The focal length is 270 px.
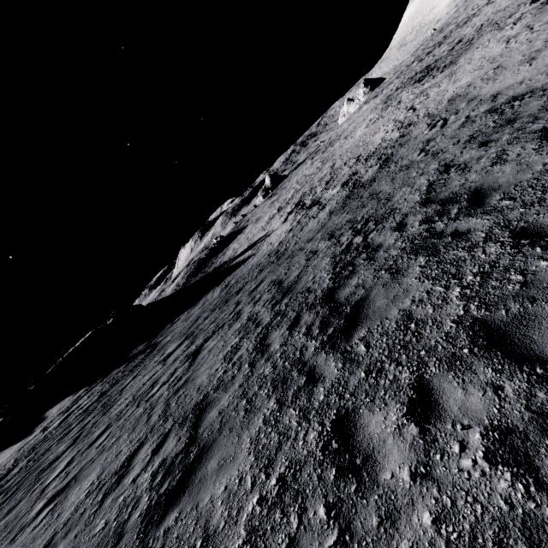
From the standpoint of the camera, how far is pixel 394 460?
2830 millimetres

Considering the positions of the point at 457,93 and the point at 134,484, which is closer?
the point at 134,484

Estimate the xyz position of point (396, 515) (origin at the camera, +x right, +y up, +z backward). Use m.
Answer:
(1.09, -2.15, -2.44)

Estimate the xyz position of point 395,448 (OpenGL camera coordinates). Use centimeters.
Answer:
(129, -186, -292)

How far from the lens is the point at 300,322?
6926mm

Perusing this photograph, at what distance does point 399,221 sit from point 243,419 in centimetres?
685

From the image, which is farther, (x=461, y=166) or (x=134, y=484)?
(x=461, y=166)

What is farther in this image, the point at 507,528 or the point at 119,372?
the point at 119,372

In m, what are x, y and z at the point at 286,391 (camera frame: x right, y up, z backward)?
(0.22, -2.12, -4.93)

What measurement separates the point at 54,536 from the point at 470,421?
847 centimetres

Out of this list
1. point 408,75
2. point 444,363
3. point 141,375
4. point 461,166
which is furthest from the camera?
point 408,75

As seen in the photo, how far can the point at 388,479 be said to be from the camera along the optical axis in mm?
2715

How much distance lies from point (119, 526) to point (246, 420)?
280 cm

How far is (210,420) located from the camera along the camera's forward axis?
5.76 m

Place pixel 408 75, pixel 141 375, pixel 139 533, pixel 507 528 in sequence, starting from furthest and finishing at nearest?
1. pixel 408 75
2. pixel 141 375
3. pixel 139 533
4. pixel 507 528

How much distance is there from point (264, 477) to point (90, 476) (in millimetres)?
6465

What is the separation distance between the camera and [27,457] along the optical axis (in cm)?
1385

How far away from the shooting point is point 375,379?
3.86 metres

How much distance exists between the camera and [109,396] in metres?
13.7

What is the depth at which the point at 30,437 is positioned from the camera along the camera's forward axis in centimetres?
1861

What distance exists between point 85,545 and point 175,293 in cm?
4286

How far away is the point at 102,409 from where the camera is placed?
12398 millimetres

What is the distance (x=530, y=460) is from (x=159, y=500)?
5.27m
